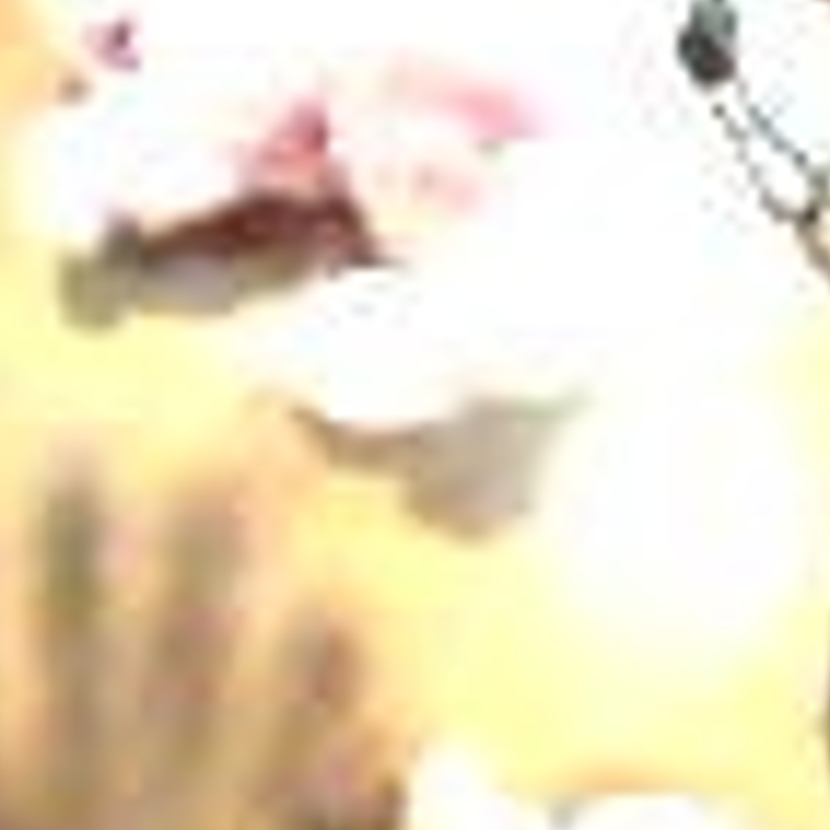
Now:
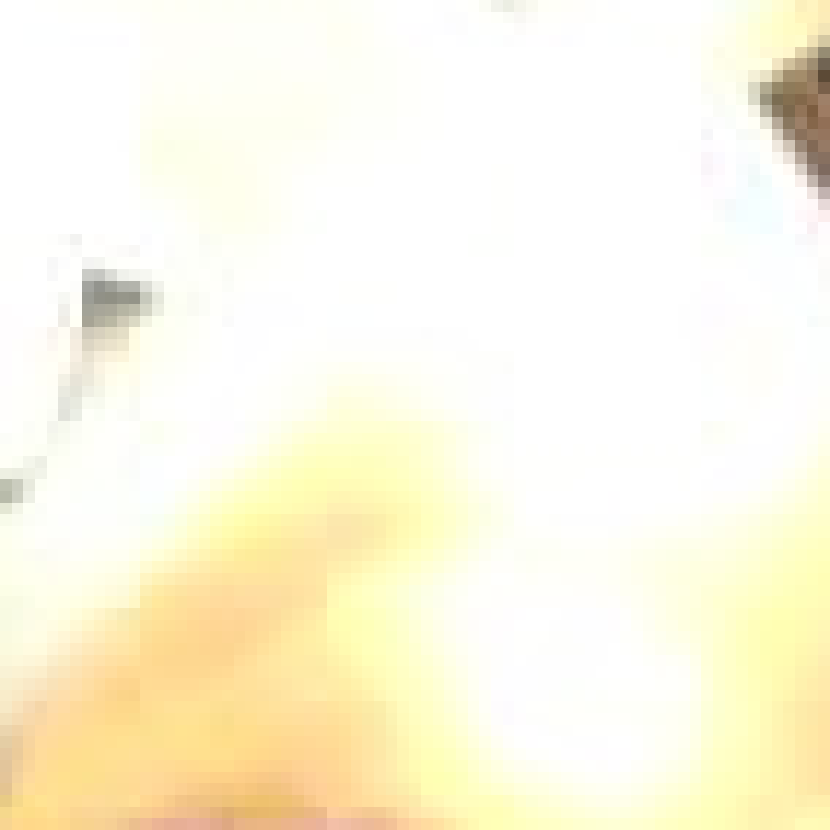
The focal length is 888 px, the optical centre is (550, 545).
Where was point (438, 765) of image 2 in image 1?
out of view
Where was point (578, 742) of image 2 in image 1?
out of view
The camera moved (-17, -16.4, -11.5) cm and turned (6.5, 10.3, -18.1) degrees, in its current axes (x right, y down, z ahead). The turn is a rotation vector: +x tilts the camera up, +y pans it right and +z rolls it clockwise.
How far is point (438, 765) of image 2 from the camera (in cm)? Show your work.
Match in image 1: out of view, so can't triangulate
Estimated depth ≈ 28.7 cm
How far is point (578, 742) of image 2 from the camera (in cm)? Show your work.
Match in image 1: out of view, so can't triangulate
Estimated depth ≈ 29.6 cm
